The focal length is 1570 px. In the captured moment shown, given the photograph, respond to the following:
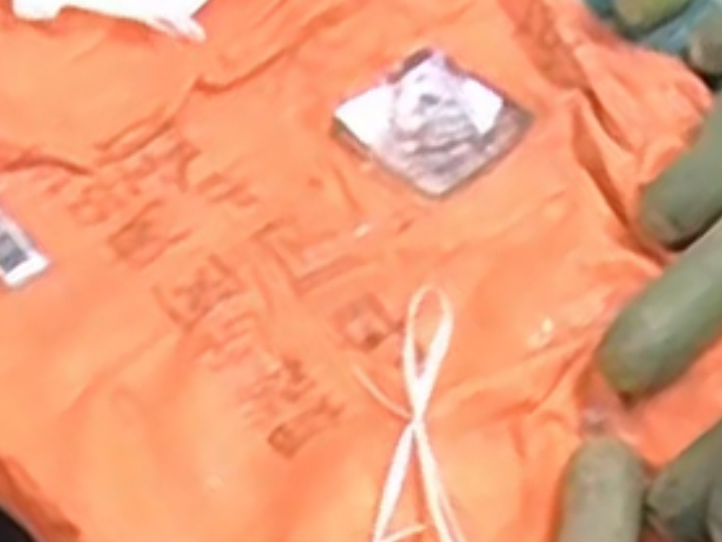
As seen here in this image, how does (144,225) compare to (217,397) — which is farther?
(144,225)

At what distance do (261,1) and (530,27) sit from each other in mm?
207

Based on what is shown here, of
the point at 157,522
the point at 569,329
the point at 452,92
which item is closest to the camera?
the point at 157,522

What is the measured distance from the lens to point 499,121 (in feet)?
3.780

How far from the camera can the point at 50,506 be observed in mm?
911

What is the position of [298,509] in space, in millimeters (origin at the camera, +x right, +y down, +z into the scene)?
(-36, 138, 907)

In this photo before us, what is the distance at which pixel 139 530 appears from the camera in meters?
0.901

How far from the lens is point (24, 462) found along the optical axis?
3.073 feet

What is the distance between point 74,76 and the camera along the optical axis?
121.0 cm

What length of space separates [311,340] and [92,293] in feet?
0.488

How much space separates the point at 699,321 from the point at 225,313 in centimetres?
30.3

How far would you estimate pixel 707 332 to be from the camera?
96.4cm

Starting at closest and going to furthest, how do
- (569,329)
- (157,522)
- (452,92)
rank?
(157,522) < (569,329) < (452,92)

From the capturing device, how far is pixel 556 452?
3.072 feet

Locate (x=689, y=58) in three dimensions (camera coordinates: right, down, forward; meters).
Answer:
(0.244, -0.158, 1.167)

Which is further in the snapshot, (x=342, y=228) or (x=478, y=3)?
(x=478, y=3)

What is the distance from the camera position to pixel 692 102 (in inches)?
44.76

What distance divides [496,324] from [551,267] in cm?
6.5

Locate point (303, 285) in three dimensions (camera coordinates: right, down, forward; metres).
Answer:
(-0.037, 0.010, 1.040)

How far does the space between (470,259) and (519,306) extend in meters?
0.060

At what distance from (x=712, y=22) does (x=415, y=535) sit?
19.61 inches

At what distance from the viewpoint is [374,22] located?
3.985ft

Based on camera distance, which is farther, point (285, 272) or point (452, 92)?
point (452, 92)
